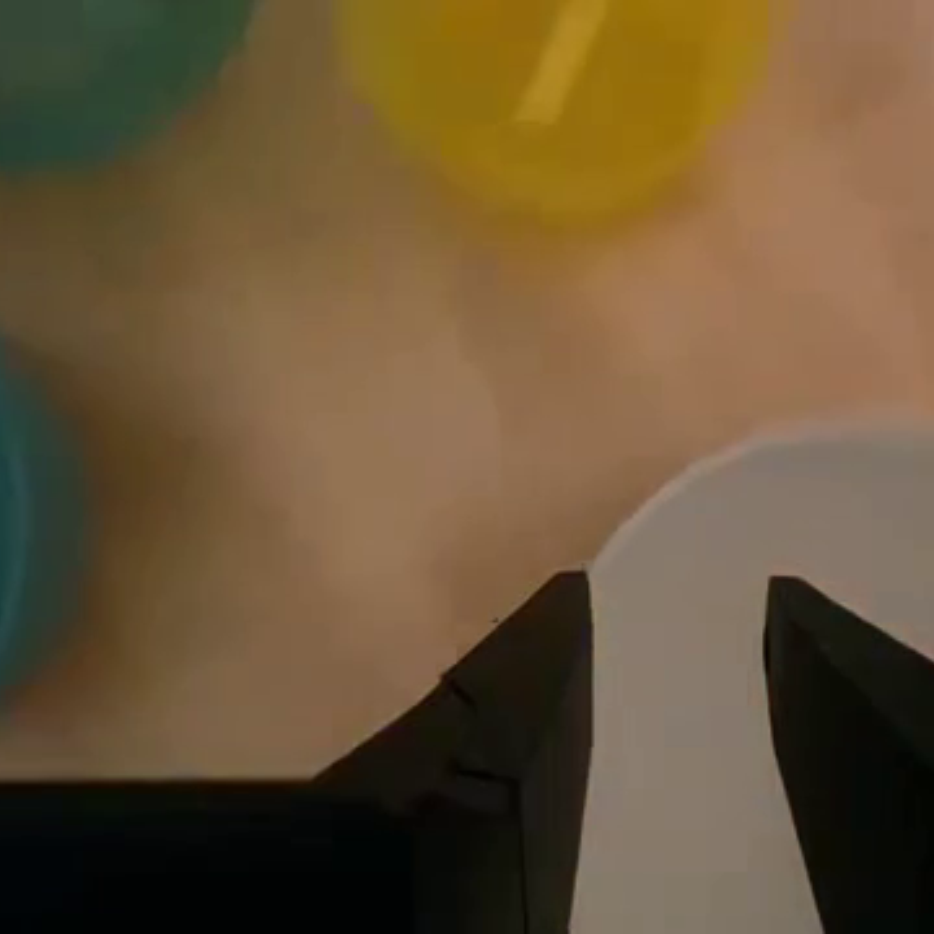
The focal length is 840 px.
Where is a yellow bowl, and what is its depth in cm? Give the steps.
Location: (561, 99)
Endpoints: (380, 110), (730, 110)
Size in the image = 730 - 380 = 350 px
True size: about 11.2 cm
Distance = focal length * true size / size in the image = 840 * 11.2 / 350 = 26.9 cm
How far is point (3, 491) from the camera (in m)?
0.256
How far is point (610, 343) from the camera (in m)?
0.267
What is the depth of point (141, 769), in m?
0.257
